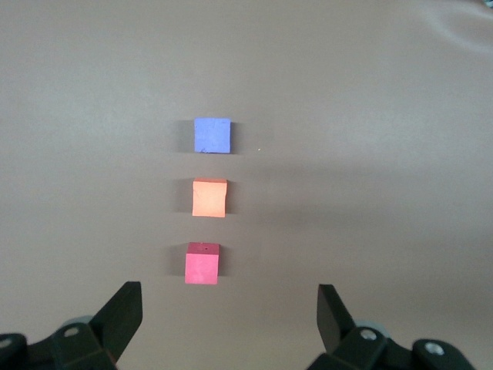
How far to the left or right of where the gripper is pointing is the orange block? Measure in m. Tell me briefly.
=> Just about 0.060 m to the left.
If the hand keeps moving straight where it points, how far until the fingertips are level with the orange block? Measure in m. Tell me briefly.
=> About 0.371 m along the axis.
